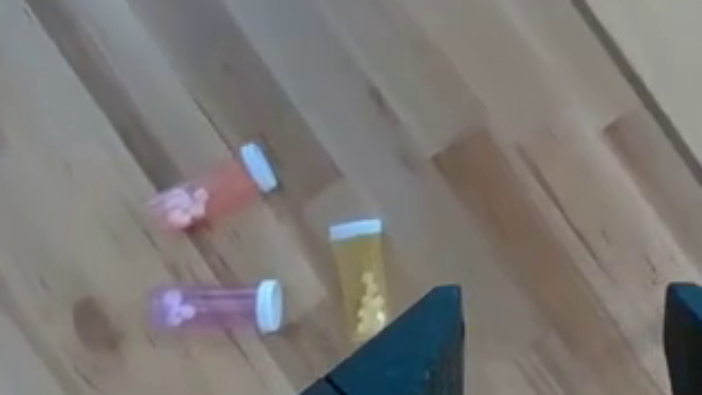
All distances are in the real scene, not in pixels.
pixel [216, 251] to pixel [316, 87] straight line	10.6 centimeters
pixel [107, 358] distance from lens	41.4 centimeters
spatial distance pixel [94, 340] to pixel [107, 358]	1.2 centimeters
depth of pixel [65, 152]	42.9 centimeters
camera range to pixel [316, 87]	42.2 centimeters
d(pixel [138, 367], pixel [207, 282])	5.5 centimeters
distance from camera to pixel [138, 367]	41.2 centimeters
